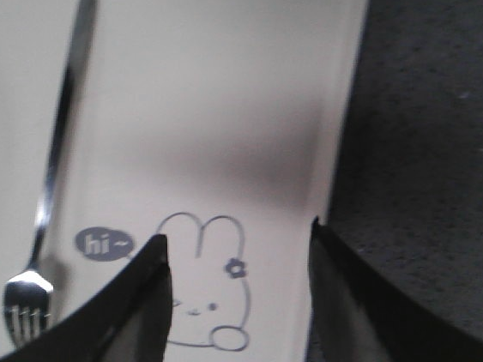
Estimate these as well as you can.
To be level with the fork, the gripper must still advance 7.6 cm.
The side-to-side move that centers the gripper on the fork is 10.6 cm to the left.
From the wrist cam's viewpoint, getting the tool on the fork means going down.
